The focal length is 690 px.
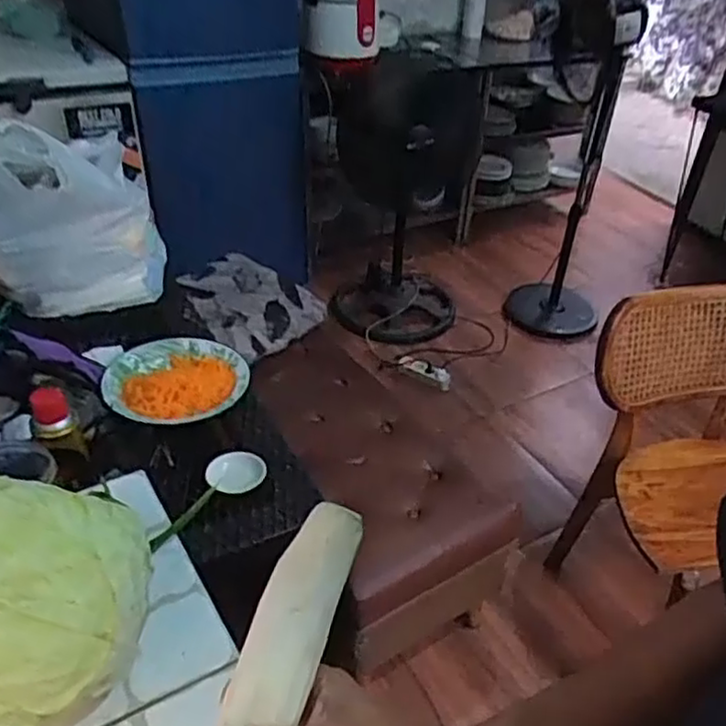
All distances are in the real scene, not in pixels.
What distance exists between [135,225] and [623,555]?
4.789 feet

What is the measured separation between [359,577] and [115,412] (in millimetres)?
518

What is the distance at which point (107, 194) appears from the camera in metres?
1.173

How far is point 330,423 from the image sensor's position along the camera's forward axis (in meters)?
1.587

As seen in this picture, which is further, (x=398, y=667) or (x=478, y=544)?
(x=398, y=667)

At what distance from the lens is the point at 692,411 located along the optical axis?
1.985 metres

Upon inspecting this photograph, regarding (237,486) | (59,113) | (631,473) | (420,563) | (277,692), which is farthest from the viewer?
(59,113)

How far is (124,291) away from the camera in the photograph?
4.118 ft

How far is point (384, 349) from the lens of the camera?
240.8 centimetres

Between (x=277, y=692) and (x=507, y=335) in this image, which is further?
(x=507, y=335)

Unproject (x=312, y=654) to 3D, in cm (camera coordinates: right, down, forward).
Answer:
(-2.5, 14.6, 33.8)

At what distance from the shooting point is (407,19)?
7.476ft

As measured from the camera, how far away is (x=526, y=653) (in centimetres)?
154.9

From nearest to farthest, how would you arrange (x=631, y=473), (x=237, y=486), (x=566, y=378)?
(x=237, y=486) → (x=631, y=473) → (x=566, y=378)

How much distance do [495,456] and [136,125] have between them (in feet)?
4.548

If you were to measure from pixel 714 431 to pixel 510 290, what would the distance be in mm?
1316

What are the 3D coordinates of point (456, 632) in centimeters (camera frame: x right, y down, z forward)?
(22.8, 65.5, 160.6)

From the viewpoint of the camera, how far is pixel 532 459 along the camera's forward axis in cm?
218.3

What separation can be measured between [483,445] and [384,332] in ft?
1.924

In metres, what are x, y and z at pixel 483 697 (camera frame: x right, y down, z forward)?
(0.284, 0.787, 1.540)

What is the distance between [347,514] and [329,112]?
198.5 cm

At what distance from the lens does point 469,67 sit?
2508 mm
